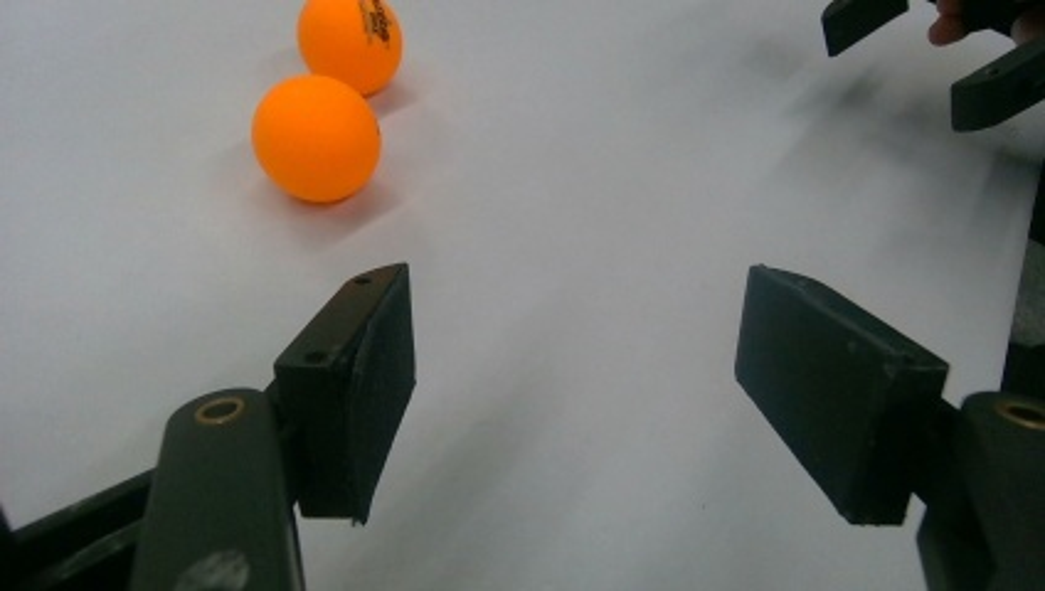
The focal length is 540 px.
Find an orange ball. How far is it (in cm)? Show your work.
Location: (316, 131)
Edges: (274, 180), (359, 95)
Span in pixels = √((359 − 274)² + (180 − 95)²) = 120 px
True span ≈ 3.8 cm
Depth = focal length × true span ÷ span in pixels = 540 × 3.8 ÷ 120 = 17.1 cm
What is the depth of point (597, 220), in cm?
20.5
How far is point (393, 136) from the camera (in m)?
0.213
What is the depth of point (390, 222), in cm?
18.7
